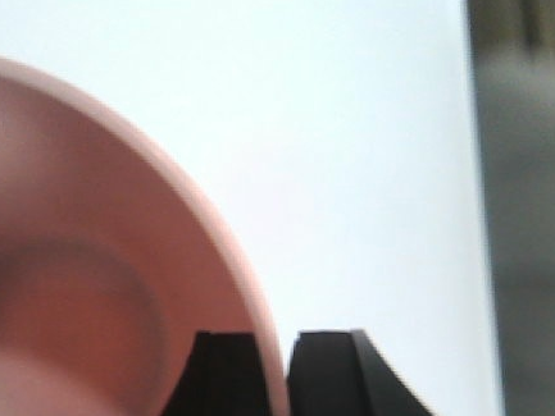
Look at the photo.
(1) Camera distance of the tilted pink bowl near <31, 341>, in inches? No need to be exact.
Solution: 7 in.
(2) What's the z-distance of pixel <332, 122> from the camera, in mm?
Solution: 514 mm.
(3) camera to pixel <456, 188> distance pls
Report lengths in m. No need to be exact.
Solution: 0.59 m.
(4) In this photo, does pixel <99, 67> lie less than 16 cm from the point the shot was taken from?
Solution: No.
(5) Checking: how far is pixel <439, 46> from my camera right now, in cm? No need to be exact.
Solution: 62 cm.
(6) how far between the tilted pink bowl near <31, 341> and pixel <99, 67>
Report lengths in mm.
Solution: 265 mm.
